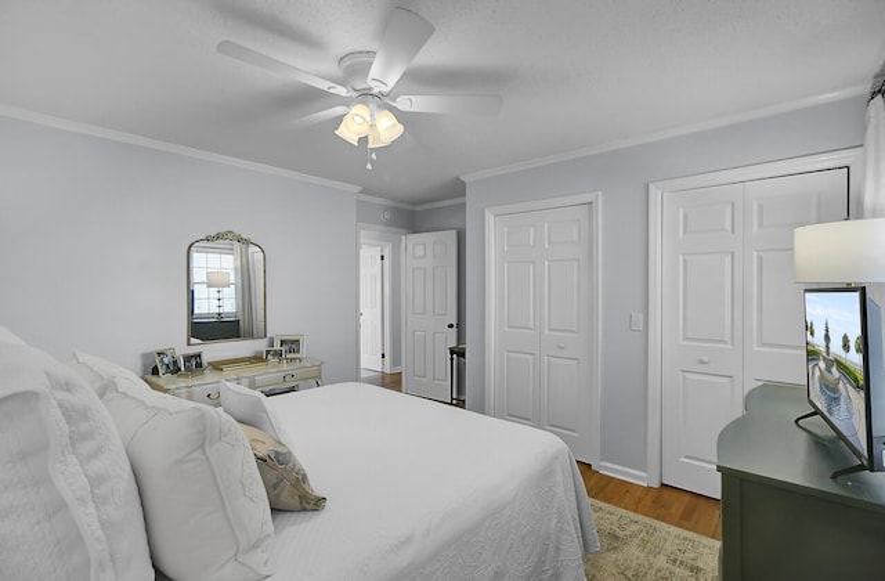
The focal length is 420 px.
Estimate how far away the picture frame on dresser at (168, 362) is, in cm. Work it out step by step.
Edge pixels: (167, 347), (167, 375)
Physical size ≈ 19.7 cm
Size in the image = 375 - 347 = 28 px
Distance from the camera = focal length * physical size / size in the image = 420 * 19.7 / 28 = 295.5 cm
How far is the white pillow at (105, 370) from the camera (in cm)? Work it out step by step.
Edge pixels: (71, 353), (151, 390)
Physical size ≈ 29.8 cm
Size in the image = sqrt((151 - 71)^2 + (390 - 353)^2) = 88 px
Distance from the camera = focal length * physical size / size in the image = 420 * 29.8 / 88 = 142.2 cm
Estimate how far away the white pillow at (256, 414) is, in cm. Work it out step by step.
Edge pixels: (221, 382), (293, 448)
Physical size ≈ 34.7 cm
Size in the image = sqrt((293 - 221)^2 + (448 - 382)^2) = 98 px
Distance from the camera = focal length * physical size / size in the image = 420 * 34.7 / 98 = 148.7 cm
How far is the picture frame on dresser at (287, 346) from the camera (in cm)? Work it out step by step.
Edge pixels: (273, 346), (304, 346)
Physical size ≈ 27.6 cm
Size in the image = 304 - 273 = 31 px
Distance from the camera = focal length * physical size / size in the image = 420 * 27.6 / 31 = 373.9 cm
